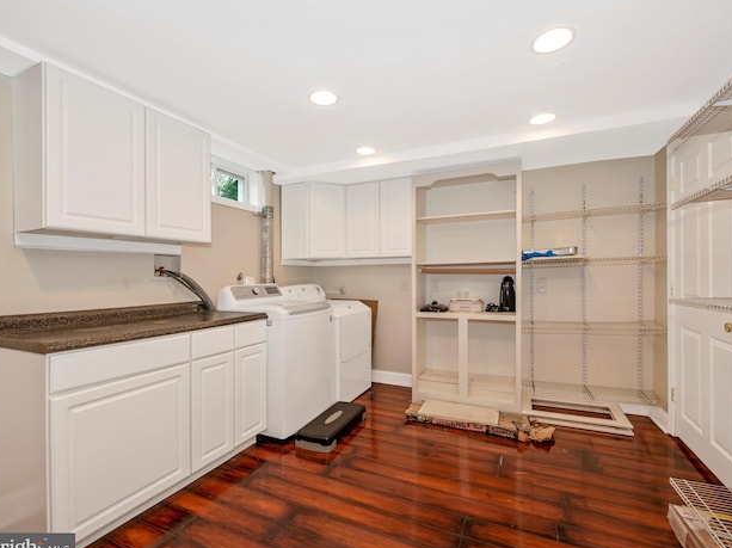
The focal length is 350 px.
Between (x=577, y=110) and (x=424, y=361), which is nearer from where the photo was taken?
(x=577, y=110)

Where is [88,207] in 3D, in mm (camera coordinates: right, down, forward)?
(-1430, -344, 1810)

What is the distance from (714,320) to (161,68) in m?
3.38

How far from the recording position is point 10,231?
1775 millimetres

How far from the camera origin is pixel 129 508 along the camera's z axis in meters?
1.65

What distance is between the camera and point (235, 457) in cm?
232

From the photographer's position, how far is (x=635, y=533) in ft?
5.33

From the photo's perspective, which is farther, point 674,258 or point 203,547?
point 674,258

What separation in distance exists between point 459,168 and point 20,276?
3129 mm

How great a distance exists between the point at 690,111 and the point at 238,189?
137 inches

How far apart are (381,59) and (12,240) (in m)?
2.08

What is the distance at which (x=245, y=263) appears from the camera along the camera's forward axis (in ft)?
10.8

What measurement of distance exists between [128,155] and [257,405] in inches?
68.9

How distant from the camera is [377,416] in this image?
3037 mm

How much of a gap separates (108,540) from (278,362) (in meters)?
1.22

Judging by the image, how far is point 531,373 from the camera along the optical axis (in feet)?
11.0

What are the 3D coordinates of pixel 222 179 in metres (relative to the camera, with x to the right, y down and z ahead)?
(-1.31, -0.86, 3.21)

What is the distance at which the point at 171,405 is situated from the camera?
1.84 meters

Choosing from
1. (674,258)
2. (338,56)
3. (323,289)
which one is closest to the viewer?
(338,56)

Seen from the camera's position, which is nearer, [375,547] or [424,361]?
[375,547]

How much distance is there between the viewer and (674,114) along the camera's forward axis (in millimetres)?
2256

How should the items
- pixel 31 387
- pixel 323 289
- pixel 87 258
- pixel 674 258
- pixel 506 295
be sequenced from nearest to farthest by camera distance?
pixel 31 387 → pixel 87 258 → pixel 674 258 → pixel 506 295 → pixel 323 289

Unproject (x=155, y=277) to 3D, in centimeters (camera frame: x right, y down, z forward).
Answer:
(-149, 3, 248)
